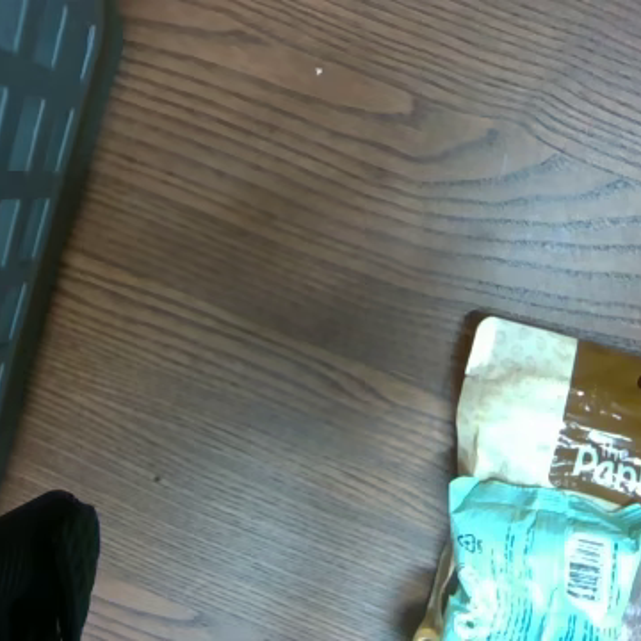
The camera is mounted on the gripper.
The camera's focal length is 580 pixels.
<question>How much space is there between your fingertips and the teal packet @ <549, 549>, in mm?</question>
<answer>171</answer>
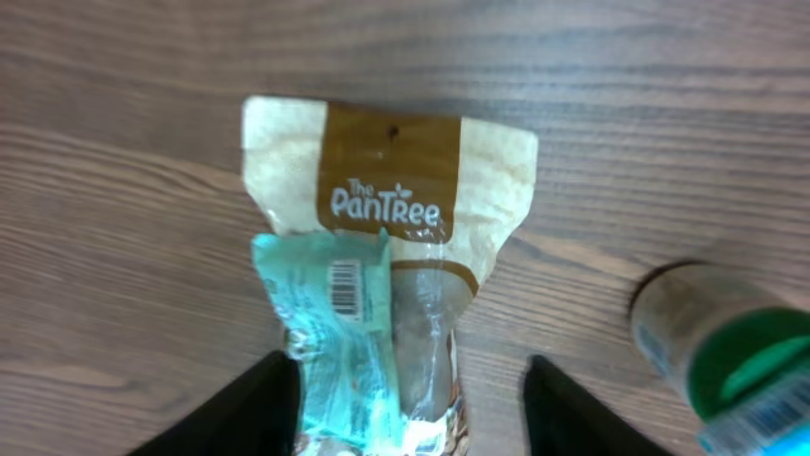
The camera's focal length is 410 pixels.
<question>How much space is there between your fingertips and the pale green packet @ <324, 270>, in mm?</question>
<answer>114</answer>
